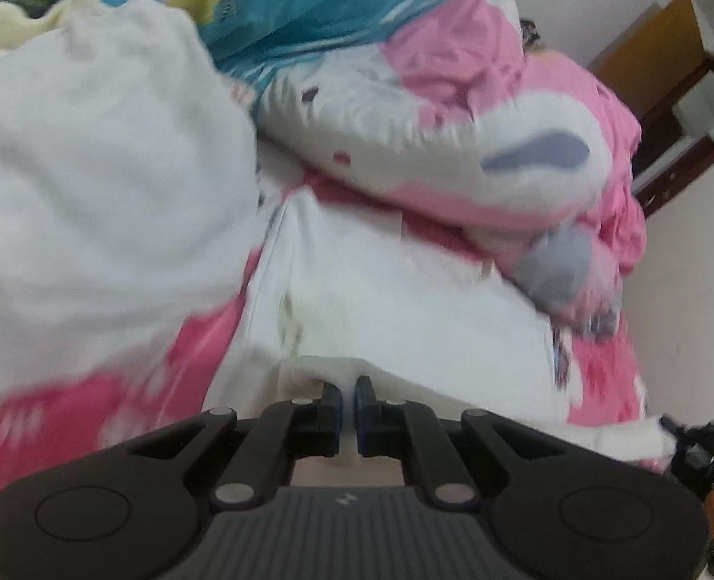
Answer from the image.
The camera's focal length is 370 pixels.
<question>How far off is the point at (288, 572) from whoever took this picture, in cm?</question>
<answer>approx. 4.2 centimetres</answer>
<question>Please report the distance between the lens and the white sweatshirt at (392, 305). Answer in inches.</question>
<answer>approx. 16.8 inches</answer>
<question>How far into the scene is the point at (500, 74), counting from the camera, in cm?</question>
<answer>approx. 40.7 centimetres</answer>
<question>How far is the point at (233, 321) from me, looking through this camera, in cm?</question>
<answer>approx. 31.4 centimetres</answer>
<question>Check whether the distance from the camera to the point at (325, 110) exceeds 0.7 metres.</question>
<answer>no</answer>
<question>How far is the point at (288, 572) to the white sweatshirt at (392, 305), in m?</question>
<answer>approx. 0.388 metres</answer>
